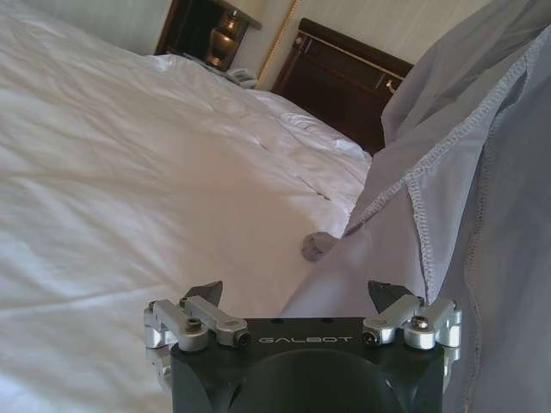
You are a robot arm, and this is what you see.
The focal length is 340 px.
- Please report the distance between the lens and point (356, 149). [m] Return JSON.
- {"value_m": 1.99}
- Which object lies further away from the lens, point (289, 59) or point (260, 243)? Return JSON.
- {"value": "point (289, 59)"}
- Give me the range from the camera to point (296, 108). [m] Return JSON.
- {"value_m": 2.13}
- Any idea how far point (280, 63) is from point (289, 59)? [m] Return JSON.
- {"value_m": 0.15}
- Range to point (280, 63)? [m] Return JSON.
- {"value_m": 2.52}
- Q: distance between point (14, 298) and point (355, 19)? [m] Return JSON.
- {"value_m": 2.39}
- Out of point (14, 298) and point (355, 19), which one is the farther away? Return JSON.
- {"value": "point (355, 19)"}
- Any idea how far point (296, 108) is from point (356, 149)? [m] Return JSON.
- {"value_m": 0.47}
